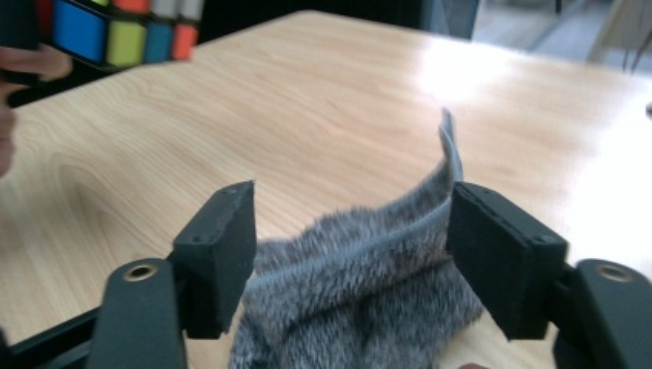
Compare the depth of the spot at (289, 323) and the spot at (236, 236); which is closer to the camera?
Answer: The spot at (236, 236)
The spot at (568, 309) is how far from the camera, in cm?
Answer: Roughly 6.4cm
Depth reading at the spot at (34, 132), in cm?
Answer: Roughly 34.0cm
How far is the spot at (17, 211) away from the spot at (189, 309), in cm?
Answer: Roughly 27.0cm
